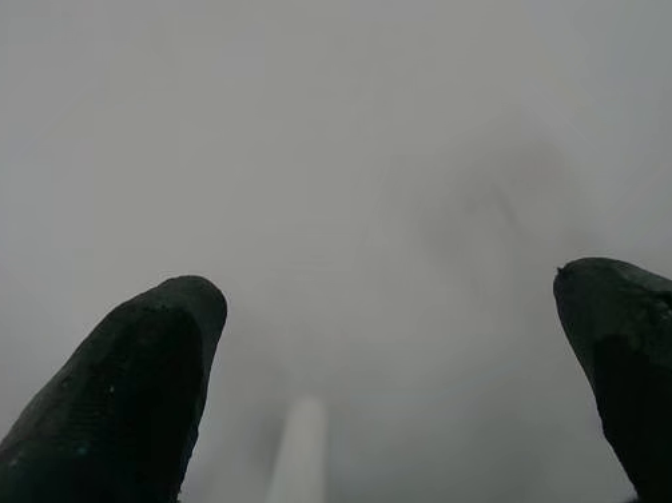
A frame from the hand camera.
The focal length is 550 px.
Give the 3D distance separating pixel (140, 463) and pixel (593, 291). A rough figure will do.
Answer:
70 millimetres
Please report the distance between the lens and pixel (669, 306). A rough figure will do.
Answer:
70 millimetres
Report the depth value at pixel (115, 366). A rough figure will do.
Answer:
70 millimetres
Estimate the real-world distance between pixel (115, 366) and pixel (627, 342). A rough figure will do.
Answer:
68 millimetres
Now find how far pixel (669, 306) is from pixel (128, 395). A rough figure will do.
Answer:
70 millimetres
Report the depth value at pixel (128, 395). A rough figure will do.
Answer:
68 millimetres
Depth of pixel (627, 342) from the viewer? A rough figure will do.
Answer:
75 millimetres
